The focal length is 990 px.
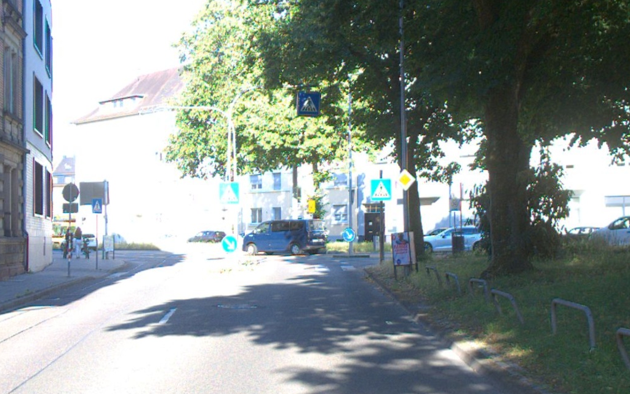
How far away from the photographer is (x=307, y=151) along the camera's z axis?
60.0m

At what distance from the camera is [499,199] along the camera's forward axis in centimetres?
2179

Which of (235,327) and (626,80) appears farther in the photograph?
(626,80)

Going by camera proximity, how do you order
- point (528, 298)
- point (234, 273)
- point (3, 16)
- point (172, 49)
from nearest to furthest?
point (528, 298), point (3, 16), point (234, 273), point (172, 49)

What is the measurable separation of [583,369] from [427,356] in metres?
2.97

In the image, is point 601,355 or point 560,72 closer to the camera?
point 601,355

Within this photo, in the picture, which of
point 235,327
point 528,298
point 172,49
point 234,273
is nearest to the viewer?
point 235,327

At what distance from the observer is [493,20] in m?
22.4

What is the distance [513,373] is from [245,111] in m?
52.1

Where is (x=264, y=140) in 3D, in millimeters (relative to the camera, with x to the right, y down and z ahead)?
(-3030, -3211, 59703)

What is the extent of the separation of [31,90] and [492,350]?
89.9 ft

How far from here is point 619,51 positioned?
68.3 feet

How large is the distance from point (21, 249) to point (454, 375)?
2545 cm

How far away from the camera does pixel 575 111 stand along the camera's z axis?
21989 mm

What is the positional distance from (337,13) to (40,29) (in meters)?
19.0

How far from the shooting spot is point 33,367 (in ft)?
36.0

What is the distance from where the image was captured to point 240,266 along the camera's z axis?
1346 inches

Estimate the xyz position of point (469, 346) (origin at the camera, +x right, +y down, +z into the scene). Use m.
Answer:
(1.90, 1.76, 12.33)

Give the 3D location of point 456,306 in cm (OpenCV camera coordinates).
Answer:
(243, 180, 1720)

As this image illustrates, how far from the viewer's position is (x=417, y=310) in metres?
18.0

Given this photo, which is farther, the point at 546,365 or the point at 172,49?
the point at 172,49

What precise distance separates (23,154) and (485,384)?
87.0ft

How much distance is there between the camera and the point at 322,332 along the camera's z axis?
14810mm
